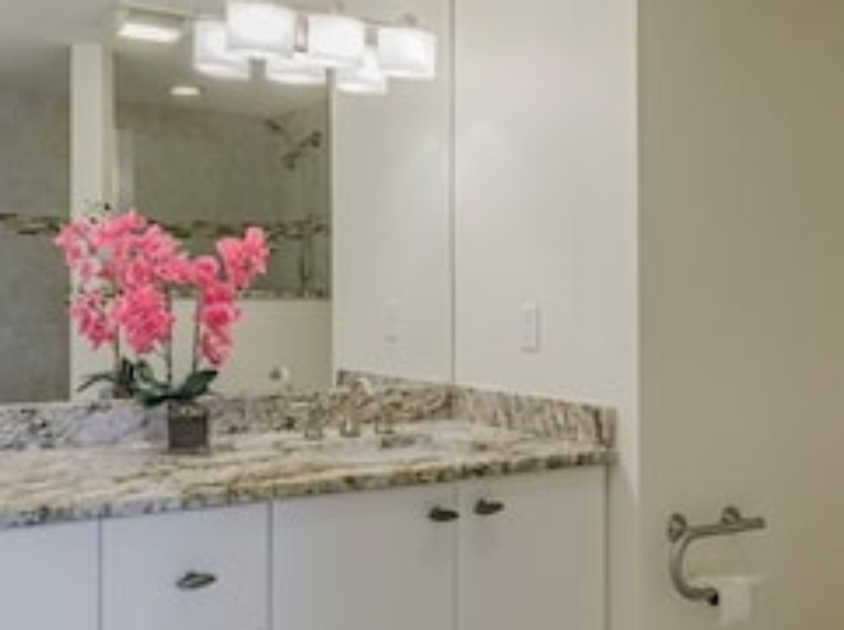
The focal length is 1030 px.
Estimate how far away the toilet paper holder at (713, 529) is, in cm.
244.4
